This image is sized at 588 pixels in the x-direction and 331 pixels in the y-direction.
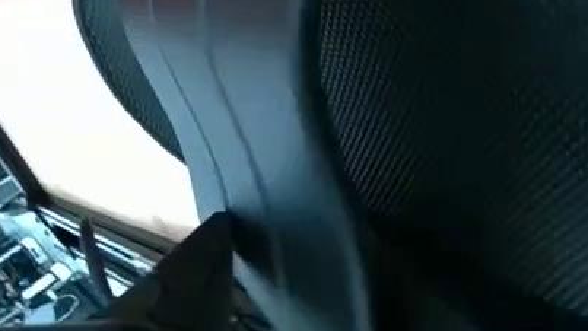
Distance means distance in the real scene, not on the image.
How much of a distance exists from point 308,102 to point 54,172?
0.425m

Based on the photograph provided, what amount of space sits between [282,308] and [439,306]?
0.121ft

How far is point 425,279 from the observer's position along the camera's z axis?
0.251 feet

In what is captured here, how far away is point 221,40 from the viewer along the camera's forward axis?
7.6cm

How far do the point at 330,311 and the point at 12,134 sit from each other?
471 mm

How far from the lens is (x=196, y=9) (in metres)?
0.080

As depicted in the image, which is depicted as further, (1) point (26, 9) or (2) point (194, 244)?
(1) point (26, 9)

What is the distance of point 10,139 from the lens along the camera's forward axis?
1.527 feet

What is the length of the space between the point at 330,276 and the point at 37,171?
47.1 centimetres

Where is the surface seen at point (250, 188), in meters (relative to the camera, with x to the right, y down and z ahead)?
(-0.008, 0.004, 0.087)

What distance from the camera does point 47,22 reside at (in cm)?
25.1

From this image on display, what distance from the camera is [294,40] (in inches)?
2.50

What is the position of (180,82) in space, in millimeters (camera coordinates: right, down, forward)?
(-24, -17, 95)

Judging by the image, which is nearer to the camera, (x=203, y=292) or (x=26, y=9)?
(x=203, y=292)

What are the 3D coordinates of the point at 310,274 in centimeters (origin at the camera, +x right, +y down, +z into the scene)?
(0.3, 1.9, 8.6)

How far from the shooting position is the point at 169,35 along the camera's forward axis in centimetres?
9.2

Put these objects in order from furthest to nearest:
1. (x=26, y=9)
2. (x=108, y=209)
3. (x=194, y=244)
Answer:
(x=108, y=209) → (x=26, y=9) → (x=194, y=244)

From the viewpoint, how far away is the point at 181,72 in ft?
0.308

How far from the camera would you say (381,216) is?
0.093 m

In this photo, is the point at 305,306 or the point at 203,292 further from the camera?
the point at 305,306

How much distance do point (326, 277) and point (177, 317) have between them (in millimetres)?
30

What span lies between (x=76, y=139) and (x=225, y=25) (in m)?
0.299

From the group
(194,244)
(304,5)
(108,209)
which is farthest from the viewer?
(108,209)
